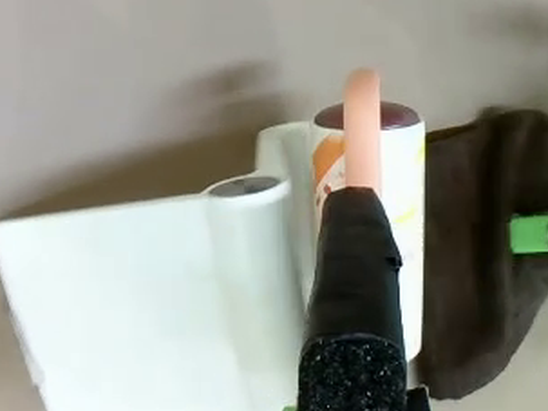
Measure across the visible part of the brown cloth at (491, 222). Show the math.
True span: about 18.0 cm
Opposite edges: (484, 385), (497, 108)
Span in the image = sqrt((497 - 484)^2 + (385 - 108)^2) = 277 px
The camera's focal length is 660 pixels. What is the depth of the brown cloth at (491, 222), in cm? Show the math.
Depth = focal length * true span / span in the image = 660 * 18.0 / 277 = 42.9 cm
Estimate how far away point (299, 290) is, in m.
0.199
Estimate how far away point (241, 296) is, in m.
0.195
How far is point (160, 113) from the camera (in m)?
0.255
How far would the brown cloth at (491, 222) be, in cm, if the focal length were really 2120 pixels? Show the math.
Depth = focal length * true span / span in the image = 2120 * 18.0 / 277 = 137.8 cm
